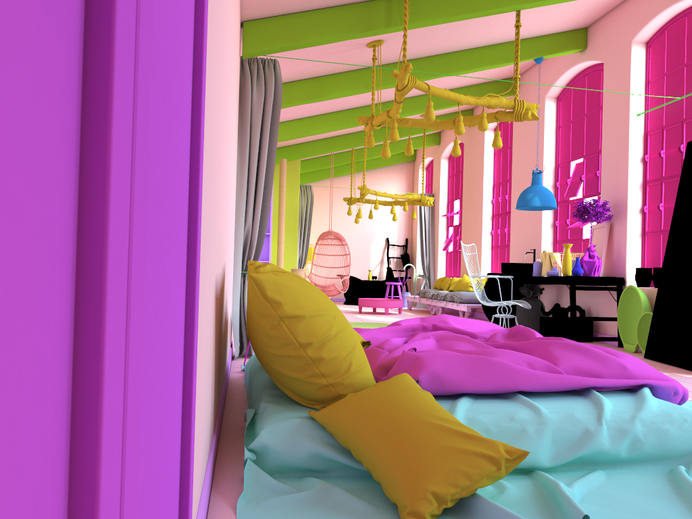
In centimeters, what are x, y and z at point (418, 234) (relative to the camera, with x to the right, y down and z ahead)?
(190, -82, 1564)

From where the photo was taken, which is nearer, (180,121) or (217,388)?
(180,121)

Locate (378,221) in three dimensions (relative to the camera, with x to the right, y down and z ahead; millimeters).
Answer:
(872, -1182, 15948)

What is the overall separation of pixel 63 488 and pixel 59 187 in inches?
8.5

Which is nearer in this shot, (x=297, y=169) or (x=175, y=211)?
(x=175, y=211)

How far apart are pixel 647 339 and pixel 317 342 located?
16.9 ft

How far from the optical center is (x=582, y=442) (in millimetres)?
2389

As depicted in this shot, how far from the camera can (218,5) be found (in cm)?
189

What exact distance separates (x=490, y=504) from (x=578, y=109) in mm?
7850

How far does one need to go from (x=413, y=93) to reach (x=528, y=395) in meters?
7.44

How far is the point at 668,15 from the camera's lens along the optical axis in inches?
259

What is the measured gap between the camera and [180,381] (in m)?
1.22

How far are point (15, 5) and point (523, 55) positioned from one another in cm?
830

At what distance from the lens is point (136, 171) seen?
0.56m

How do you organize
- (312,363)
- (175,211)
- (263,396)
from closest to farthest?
1. (175,211)
2. (312,363)
3. (263,396)

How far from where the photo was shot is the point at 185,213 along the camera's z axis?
1230 mm

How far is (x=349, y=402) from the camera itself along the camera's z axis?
2230mm

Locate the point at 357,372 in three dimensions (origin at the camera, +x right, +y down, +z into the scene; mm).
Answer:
(45, 429, 2433)

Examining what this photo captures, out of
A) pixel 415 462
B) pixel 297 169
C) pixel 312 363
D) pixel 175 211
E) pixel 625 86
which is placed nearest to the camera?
pixel 175 211

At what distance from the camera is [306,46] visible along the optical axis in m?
5.41

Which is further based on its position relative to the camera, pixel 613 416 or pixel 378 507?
pixel 613 416

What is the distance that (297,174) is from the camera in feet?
40.5

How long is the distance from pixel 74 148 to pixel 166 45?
0.52 metres
